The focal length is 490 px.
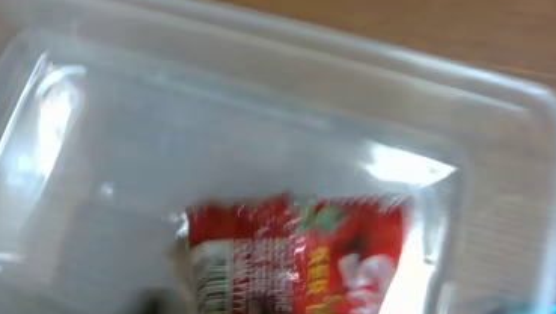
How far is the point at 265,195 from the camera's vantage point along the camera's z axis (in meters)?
0.31

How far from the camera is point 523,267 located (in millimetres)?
295

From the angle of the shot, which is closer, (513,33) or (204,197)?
(204,197)

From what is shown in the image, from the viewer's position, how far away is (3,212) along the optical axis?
31.2 cm

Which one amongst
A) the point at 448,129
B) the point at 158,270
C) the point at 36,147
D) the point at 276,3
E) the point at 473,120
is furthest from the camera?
the point at 276,3

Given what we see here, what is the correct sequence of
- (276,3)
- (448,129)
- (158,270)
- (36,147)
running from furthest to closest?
(276,3) > (36,147) > (158,270) > (448,129)

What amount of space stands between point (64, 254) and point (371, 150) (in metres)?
0.21

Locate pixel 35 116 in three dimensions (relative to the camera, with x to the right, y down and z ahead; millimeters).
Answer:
(-171, -28, 325)

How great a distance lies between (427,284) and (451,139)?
0.271ft

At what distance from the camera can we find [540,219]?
302mm

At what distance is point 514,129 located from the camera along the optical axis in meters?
0.22

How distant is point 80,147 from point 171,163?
0.07m

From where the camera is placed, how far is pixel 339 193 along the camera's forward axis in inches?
12.11

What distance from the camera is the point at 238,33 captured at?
236 mm

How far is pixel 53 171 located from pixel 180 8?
0.515ft

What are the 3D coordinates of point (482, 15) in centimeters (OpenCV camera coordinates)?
(13.2, -9.2, 33.6)

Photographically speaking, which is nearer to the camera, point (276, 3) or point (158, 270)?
point (158, 270)

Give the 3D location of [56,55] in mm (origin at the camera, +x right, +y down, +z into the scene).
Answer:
(-158, -73, 330)

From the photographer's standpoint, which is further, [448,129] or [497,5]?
[497,5]

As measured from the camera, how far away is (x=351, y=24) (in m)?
0.34

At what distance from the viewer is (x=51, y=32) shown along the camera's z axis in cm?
30.2

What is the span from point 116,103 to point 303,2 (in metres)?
0.15

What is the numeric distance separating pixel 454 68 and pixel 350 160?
0.11 meters
